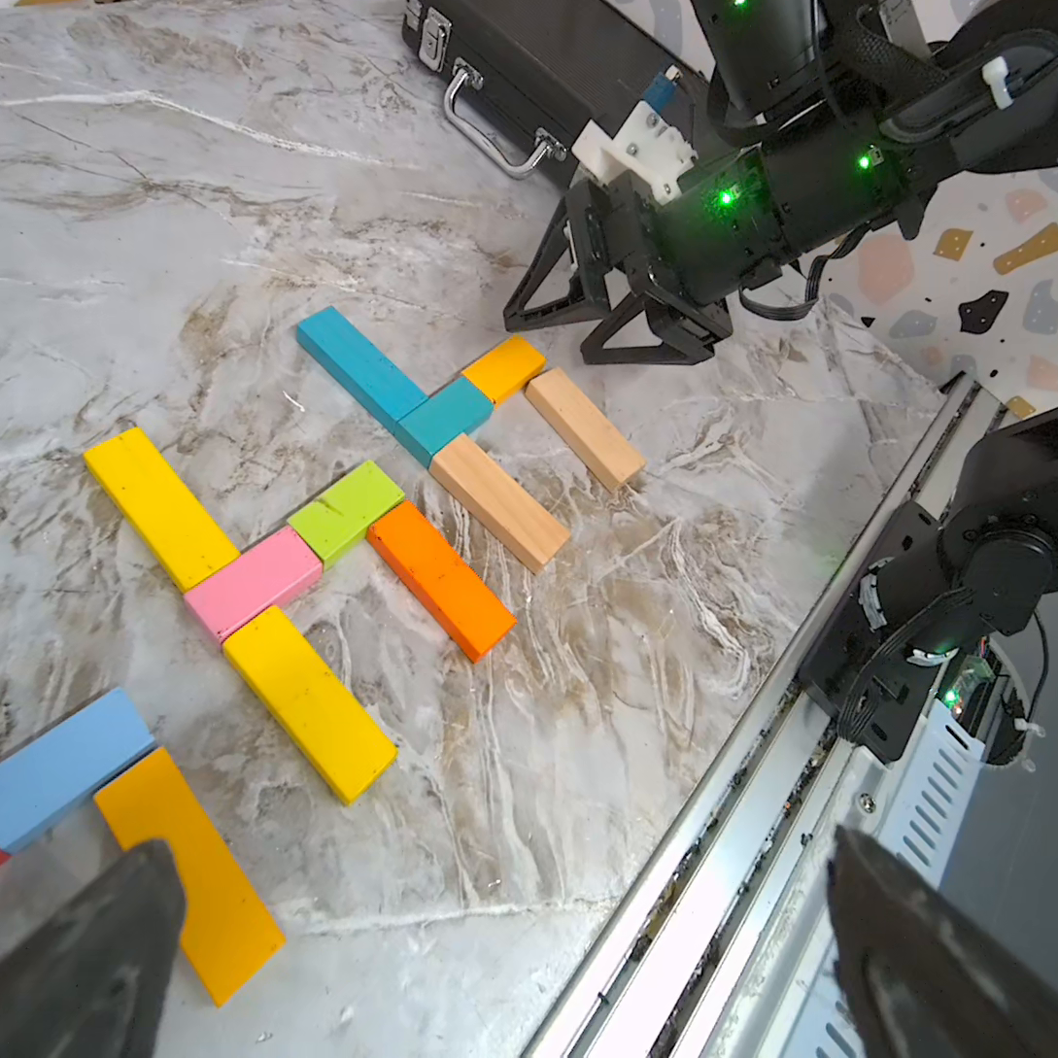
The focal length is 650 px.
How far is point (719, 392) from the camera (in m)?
0.516
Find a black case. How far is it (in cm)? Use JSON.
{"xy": [567, 64], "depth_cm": 57.0}
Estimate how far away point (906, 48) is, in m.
0.271
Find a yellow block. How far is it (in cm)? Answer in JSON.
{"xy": [147, 801], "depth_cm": 26.3}
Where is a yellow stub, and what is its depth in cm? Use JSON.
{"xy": [140, 481], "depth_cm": 32.7}
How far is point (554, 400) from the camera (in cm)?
44.2
